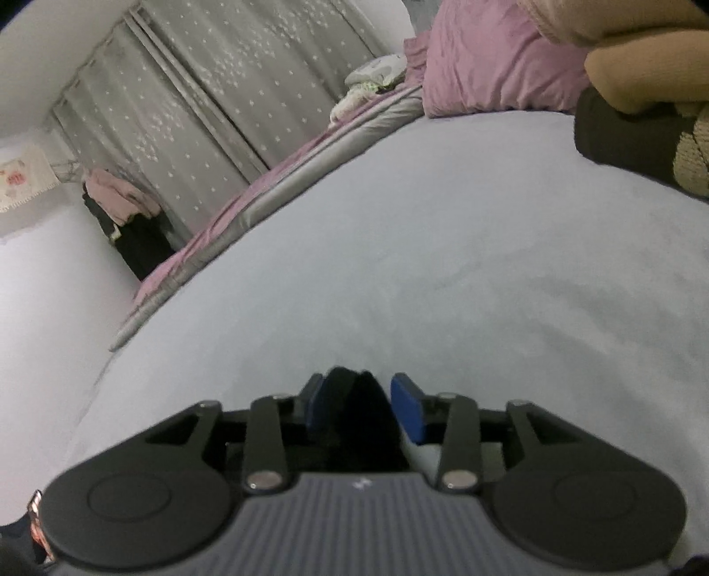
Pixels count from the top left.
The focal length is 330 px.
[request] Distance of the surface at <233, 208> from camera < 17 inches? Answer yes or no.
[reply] No.
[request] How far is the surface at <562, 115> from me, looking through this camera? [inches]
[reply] Approx. 13 inches.
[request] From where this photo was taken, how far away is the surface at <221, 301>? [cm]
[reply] Approx. 59 centimeters.
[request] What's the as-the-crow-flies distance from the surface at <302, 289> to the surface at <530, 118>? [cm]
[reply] Approx. 41 centimeters.
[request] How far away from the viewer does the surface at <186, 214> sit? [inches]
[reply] Approx. 94 inches.
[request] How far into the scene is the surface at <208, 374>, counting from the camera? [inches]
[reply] Approx. 15 inches.
